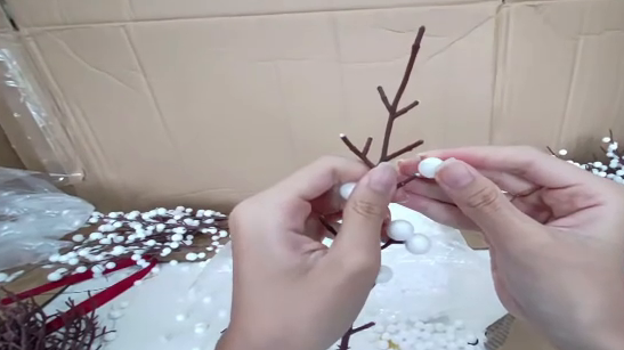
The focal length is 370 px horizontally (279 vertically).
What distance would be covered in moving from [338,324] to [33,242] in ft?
2.028

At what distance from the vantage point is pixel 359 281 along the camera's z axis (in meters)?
0.128

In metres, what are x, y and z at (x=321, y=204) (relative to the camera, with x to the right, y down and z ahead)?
(0.005, 0.018, 0.172)

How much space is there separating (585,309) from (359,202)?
0.324 feet

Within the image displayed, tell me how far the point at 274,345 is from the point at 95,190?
74.4 cm

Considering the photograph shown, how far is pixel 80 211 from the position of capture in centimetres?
62.2

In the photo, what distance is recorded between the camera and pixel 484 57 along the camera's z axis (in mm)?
546

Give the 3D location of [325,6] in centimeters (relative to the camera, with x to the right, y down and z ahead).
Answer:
(2.2, -32.5, 54.2)

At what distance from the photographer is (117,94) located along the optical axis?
25.58 inches

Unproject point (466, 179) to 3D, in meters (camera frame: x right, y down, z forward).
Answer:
(0.061, 0.003, 0.137)

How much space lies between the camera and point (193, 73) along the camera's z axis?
617mm

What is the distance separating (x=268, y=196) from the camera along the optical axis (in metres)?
0.138

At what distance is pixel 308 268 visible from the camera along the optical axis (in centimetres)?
13.2

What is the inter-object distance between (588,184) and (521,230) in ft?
0.126

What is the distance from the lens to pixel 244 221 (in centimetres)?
13.3

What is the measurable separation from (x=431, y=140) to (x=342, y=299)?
0.553 m

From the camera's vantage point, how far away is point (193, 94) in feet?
2.088
